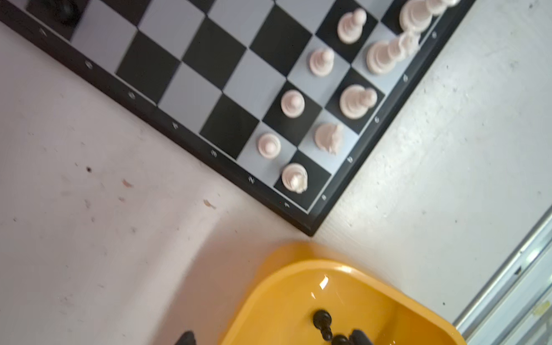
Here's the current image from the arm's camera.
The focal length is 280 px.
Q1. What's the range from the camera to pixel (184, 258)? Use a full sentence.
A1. The estimated depth of pixel (184, 258) from the camera is 22.4 centimetres.

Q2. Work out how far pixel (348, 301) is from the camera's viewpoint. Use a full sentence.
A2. From the viewpoint of this photo, pixel (348, 301) is 23.4 centimetres away.

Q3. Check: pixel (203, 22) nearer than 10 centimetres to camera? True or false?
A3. False

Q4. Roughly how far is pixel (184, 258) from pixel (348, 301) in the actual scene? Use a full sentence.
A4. The Euclidean distance from pixel (184, 258) to pixel (348, 301) measures 14.2 centimetres.

